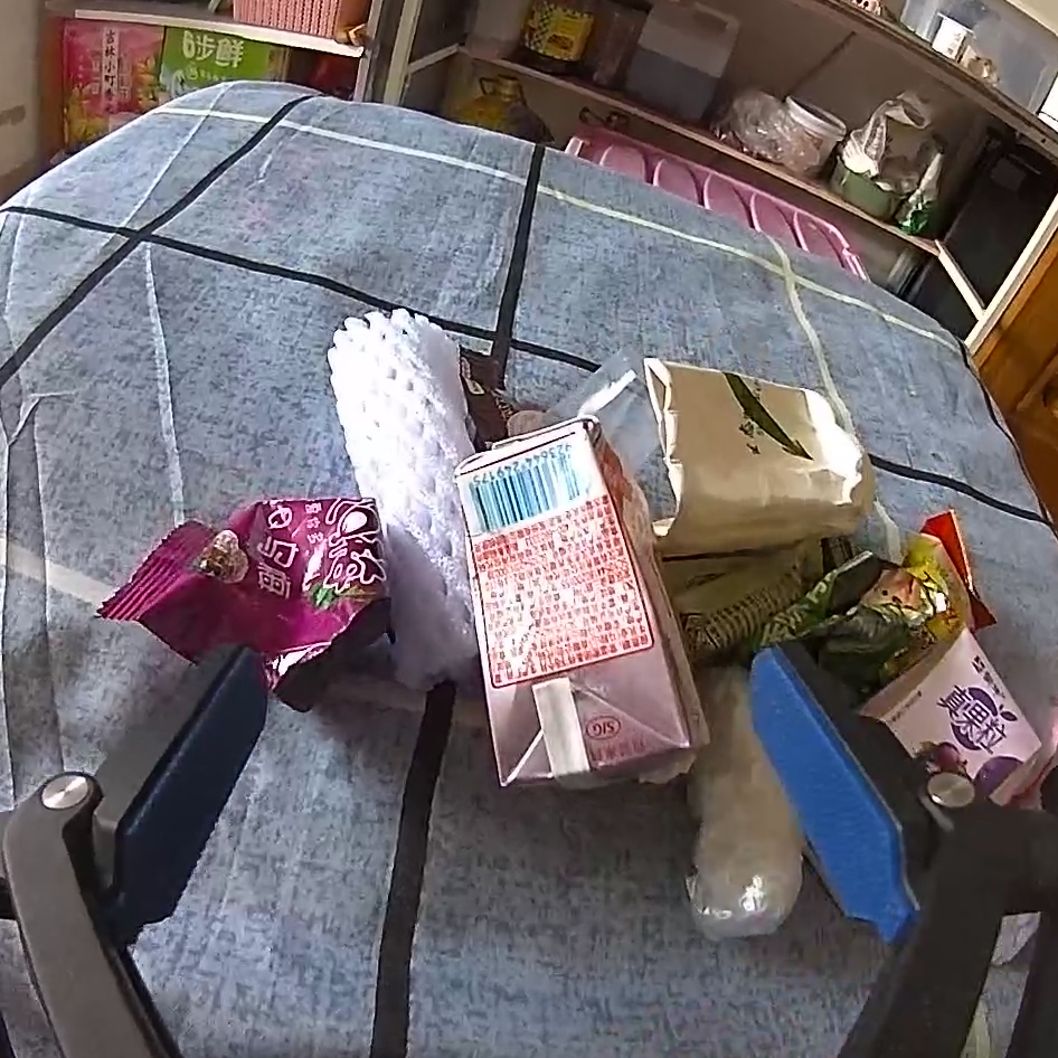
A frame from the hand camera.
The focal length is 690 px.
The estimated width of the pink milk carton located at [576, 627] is four centimetres.
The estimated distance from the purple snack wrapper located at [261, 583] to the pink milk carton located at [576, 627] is six centimetres.
